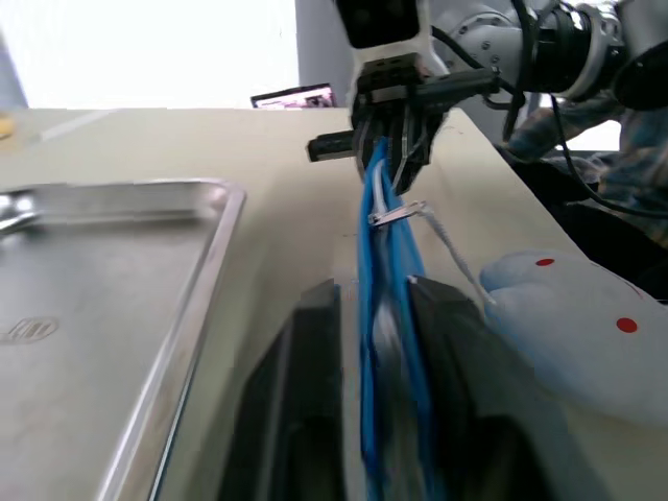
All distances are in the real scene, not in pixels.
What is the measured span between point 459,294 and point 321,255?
190 mm

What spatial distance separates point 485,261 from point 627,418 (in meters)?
0.12

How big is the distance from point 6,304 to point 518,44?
0.37 meters

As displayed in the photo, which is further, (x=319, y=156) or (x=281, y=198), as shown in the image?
(x=281, y=198)

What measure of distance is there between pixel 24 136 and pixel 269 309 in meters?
0.60

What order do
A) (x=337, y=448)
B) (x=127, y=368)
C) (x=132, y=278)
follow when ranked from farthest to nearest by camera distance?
(x=132, y=278)
(x=127, y=368)
(x=337, y=448)

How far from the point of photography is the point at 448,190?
362 mm

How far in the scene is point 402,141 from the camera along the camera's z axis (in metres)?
0.21

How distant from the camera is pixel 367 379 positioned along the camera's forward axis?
0.283ft

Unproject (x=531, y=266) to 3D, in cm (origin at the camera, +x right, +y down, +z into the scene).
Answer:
(10.0, 0.8, 20.7)

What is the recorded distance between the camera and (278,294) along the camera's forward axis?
23.4cm

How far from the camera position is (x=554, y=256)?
0.21 meters

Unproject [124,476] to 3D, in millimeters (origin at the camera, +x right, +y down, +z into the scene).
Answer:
(-69, 74, 133)

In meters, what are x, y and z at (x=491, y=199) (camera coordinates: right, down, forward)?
(0.129, -0.042, 0.339)

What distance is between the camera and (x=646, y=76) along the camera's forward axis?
29.7 centimetres

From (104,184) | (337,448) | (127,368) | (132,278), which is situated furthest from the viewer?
(104,184)

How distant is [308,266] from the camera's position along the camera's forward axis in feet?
0.84

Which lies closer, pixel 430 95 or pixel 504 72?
pixel 430 95

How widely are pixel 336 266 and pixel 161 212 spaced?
16.7 cm

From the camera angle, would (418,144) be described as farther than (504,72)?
No

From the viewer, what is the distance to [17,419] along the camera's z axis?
169mm

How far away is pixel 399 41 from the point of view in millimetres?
224

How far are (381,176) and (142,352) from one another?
0.488 feet
